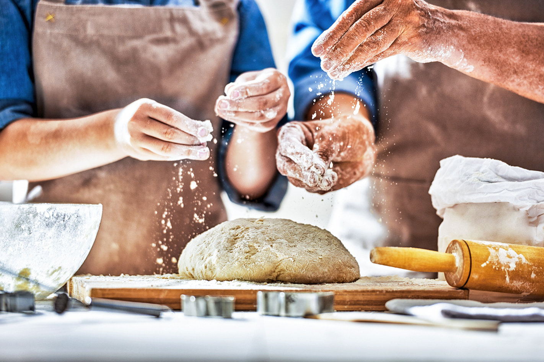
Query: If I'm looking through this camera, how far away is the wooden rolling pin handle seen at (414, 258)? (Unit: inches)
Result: It's 28.7 inches away.
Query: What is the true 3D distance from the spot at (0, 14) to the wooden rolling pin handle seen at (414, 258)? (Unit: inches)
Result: About 27.5 inches apart.
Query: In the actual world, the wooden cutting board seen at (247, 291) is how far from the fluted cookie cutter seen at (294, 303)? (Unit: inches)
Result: Straight line: 2.9 inches.
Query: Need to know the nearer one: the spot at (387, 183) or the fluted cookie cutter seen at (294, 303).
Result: Pretty sure it's the fluted cookie cutter seen at (294, 303).
